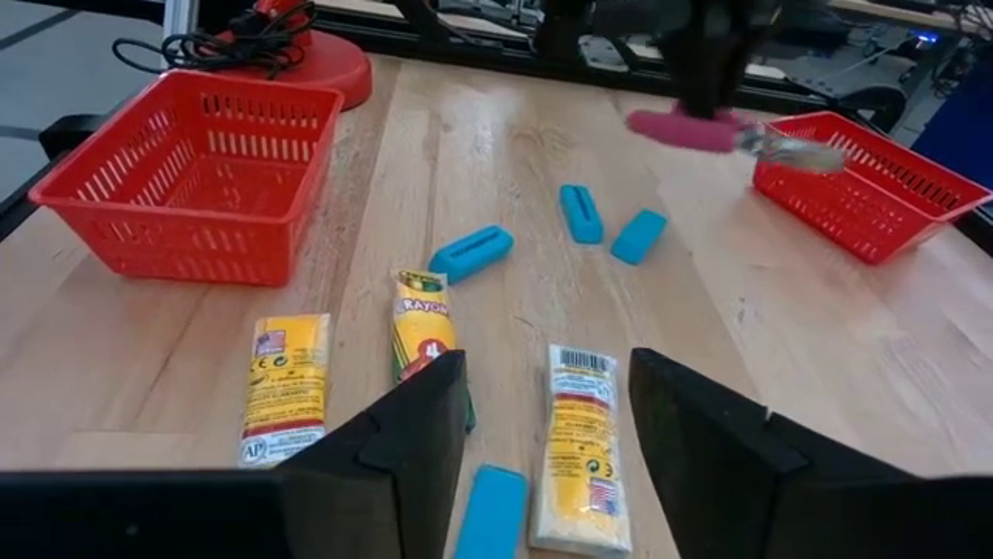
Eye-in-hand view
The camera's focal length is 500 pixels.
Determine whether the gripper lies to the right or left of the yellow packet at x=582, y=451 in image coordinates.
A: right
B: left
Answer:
B
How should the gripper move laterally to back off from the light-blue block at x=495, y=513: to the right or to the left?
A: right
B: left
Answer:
A
